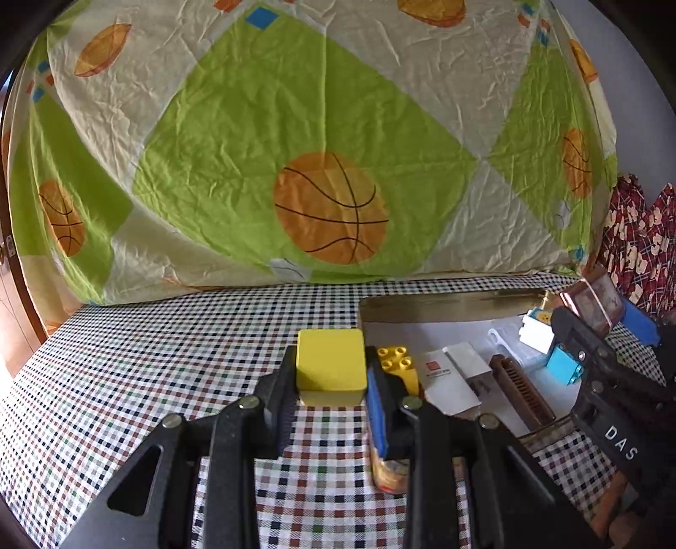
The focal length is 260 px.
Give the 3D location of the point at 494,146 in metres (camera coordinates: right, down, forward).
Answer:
(0.262, -0.227, 0.304)

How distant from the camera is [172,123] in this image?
0.823 ft

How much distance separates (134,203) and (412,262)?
457mm

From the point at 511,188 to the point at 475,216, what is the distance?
9.5 cm

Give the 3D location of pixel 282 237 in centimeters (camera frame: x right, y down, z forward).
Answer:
(-6.6, -7.0, 34.6)

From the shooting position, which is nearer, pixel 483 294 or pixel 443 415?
pixel 443 415

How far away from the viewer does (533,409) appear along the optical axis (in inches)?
6.06

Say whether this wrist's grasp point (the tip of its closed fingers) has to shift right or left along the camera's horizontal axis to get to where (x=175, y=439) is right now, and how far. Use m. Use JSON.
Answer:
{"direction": "left", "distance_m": 0.043}

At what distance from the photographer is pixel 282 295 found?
395mm

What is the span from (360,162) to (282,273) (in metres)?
0.20

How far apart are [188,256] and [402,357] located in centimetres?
34.9

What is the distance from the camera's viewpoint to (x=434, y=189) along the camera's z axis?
33.3 centimetres

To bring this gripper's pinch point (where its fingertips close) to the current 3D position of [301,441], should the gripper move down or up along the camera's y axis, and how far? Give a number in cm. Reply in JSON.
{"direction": "down", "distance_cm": 8.8}

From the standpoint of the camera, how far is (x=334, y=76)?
25.3 centimetres

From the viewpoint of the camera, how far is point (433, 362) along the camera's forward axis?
212 millimetres

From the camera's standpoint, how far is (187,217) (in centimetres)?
32.6

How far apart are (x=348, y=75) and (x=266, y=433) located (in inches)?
14.75

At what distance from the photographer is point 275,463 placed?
161 mm

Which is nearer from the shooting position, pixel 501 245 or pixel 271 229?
pixel 271 229

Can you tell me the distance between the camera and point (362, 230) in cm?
35.1

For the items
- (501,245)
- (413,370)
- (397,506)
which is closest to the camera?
(397,506)

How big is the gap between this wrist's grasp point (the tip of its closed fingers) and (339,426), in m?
0.10

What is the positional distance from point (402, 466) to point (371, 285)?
0.33 metres

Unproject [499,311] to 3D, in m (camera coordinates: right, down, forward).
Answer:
(0.228, 0.031, 0.294)

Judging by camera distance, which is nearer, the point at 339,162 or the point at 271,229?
the point at 339,162

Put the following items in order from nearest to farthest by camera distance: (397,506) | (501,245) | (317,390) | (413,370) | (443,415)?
(443,415) → (317,390) → (397,506) → (413,370) → (501,245)

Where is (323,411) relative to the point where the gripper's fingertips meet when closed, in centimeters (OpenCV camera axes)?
(-0.6, 7.3, 7.8)
